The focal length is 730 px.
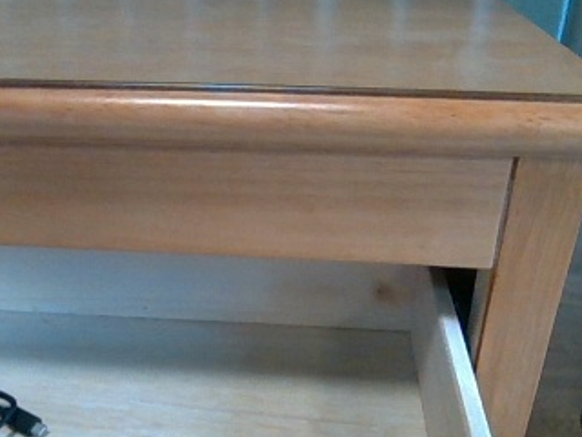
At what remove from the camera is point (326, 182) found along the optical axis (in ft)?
1.180

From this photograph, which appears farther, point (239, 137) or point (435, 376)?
point (435, 376)

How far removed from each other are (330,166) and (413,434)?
0.568ft

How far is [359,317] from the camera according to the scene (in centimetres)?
51.5

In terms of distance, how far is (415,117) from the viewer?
0.333 meters

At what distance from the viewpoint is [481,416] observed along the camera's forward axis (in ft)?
1.091

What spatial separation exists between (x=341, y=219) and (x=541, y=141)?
0.324ft

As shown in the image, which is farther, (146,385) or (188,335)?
(188,335)

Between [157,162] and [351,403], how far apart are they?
7.75 inches

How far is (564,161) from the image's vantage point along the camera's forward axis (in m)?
0.352

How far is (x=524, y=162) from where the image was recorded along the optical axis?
0.353 m

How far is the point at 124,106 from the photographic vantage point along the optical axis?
1.101 feet

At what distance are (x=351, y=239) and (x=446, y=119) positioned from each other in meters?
0.078

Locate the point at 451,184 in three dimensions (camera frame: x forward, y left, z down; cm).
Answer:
(35.9, -7.7, -1.5)

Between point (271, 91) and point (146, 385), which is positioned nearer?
point (271, 91)

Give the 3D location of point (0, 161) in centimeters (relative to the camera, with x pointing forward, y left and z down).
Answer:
(35.9, 14.6, -2.9)

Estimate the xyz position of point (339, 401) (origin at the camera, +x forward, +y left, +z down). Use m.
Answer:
(0.447, -0.030, 0.114)

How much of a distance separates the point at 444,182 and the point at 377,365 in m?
0.169

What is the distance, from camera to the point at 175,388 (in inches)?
17.83

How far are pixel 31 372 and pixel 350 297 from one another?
222 millimetres

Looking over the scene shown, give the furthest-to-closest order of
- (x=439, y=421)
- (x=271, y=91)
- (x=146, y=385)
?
1. (x=146, y=385)
2. (x=439, y=421)
3. (x=271, y=91)

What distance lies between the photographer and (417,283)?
48.4 cm

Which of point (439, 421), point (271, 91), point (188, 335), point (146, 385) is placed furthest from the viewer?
point (188, 335)
